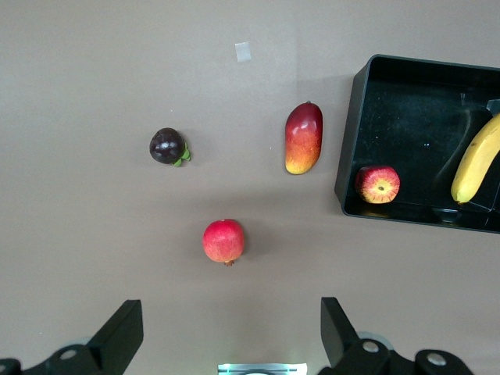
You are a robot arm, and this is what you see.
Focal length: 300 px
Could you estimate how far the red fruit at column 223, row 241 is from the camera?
53.2 centimeters or so.

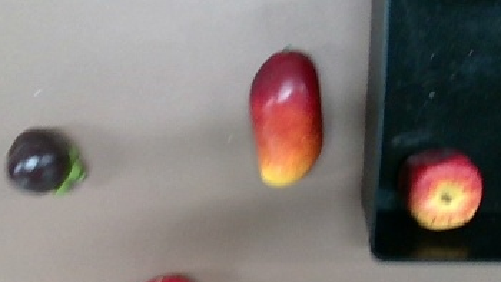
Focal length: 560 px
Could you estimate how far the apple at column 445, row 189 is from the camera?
47.0 centimeters or so.

